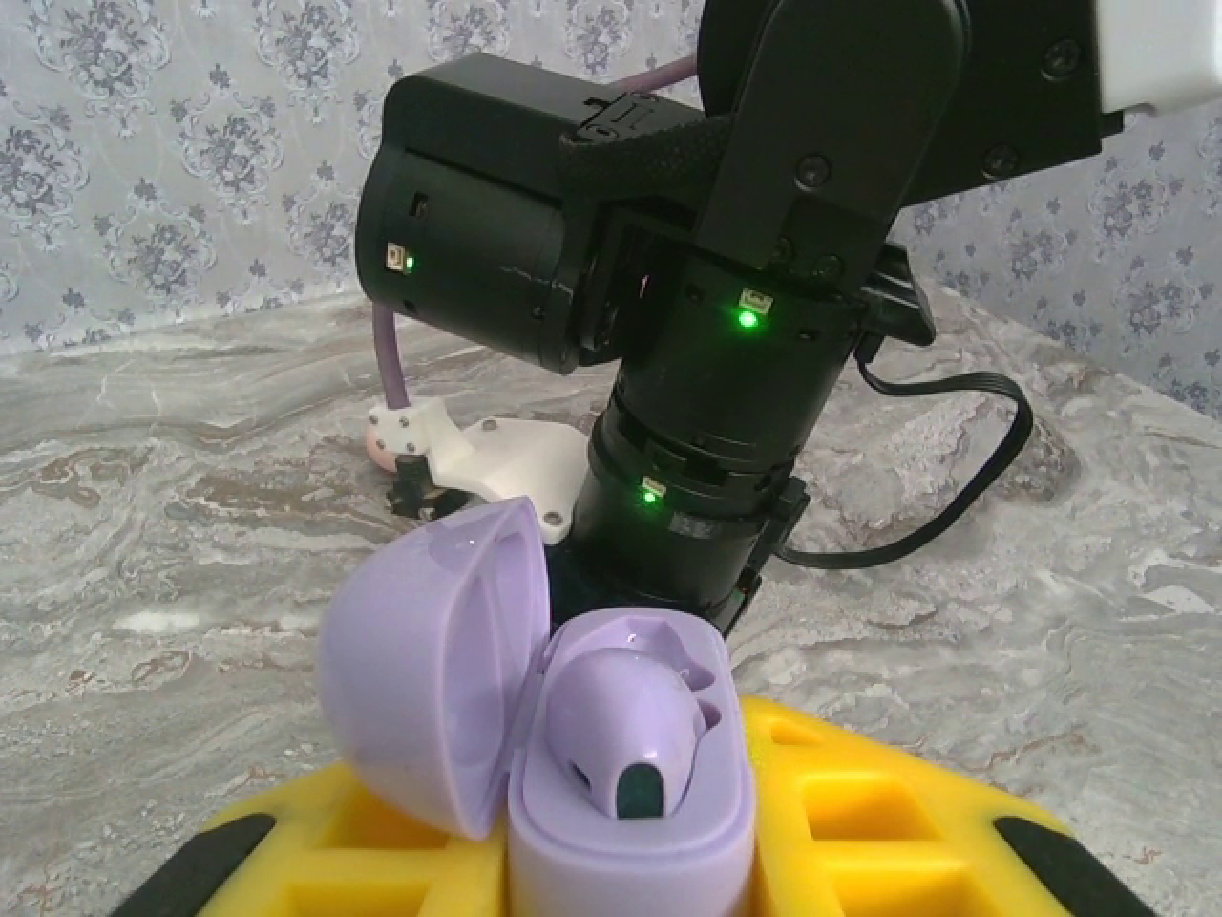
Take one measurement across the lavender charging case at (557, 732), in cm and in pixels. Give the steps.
Actual size ≈ 2.7 cm
Edge pixels: (468, 836), (664, 611)
Size in pixels = sqrt((664 - 468)^2 + (836 - 611)^2) = 298 px
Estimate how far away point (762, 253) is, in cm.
15.8
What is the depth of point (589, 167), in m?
0.162
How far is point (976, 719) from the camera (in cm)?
32.5
